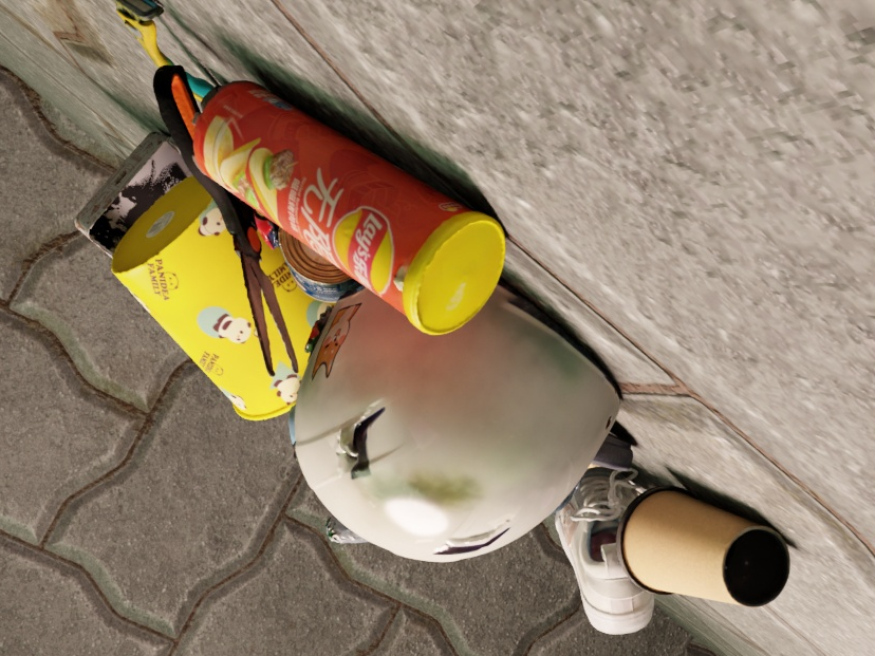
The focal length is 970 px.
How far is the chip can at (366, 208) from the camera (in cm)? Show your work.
Opposite edges: (191, 125), (490, 297)
Actual size across the view ~ 20.4 cm
Size in the image = sqrt((490 - 191)**2 + (297 - 125)**2) = 345 px
Depth = focal length * actual size / size in the image = 970 * 20.4 / 345 = 57.4 cm
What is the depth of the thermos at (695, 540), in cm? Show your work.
Opposite edges: (620, 534), (790, 558)
Actual size across the view ~ 13.7 cm
Size in the image = sqrt((790 - 620)**2 + (558 - 534)**2) = 172 px
Depth = focal length * actual size / size in the image = 970 * 13.7 / 172 = 77.3 cm
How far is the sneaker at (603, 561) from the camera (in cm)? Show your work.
Opposite edges: (592, 466), (612, 634)
Actual size across the view ~ 16.5 cm
Size in the image = sqrt((612 - 592)**2 + (634 - 466)**2) = 169 px
Depth = focal length * actual size / size in the image = 970 * 16.5 / 169 = 94.7 cm
